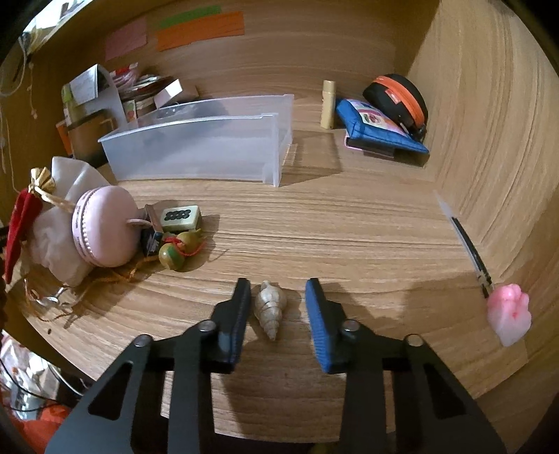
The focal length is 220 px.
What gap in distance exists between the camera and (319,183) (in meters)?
0.23

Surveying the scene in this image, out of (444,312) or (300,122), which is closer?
(444,312)

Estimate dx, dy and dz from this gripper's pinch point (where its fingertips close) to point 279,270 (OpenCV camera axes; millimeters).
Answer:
(1, -11, 13)

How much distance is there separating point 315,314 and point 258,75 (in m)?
0.45

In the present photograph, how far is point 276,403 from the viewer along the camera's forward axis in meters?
0.08

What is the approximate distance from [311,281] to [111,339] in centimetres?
13.2

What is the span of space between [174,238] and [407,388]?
155 mm

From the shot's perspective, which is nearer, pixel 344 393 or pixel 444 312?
pixel 344 393

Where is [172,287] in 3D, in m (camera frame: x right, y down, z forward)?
(-0.069, 0.037, 0.130)

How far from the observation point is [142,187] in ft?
0.77

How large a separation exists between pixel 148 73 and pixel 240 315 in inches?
22.25

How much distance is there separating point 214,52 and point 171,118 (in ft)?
0.58

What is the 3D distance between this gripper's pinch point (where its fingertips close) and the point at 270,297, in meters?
0.02

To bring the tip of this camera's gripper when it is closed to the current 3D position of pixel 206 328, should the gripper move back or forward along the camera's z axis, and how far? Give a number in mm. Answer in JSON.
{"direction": "back", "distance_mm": 55}

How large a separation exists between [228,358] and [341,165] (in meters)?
0.26

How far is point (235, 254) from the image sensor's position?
0.15 m

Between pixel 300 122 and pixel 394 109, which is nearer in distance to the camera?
pixel 394 109

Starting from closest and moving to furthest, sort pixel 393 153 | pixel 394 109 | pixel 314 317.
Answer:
1. pixel 314 317
2. pixel 394 109
3. pixel 393 153

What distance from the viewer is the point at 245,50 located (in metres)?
0.32

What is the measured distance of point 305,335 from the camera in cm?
10.8

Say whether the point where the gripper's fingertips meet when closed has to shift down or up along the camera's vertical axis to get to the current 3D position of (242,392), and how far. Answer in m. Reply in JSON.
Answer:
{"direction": "down", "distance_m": 0.042}

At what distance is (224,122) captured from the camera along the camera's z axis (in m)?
0.18

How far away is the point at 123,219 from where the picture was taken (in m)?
0.13

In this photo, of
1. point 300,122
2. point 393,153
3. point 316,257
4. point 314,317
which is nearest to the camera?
point 314,317

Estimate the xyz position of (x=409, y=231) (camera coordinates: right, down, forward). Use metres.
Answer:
(0.122, -0.002, 0.170)

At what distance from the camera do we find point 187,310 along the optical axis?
4.65 inches

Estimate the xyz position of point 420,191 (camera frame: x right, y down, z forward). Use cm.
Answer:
(17.9, -5.2, 22.2)
